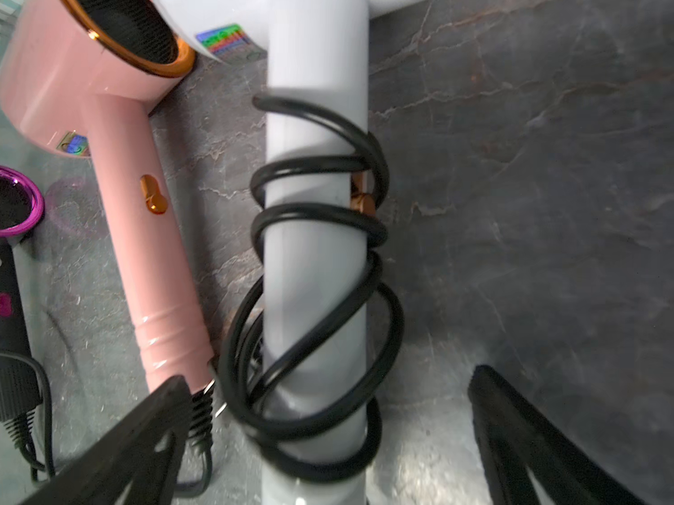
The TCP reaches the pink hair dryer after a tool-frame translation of twelve centimetres left, nine centimetres up and eleven centimetres forward.
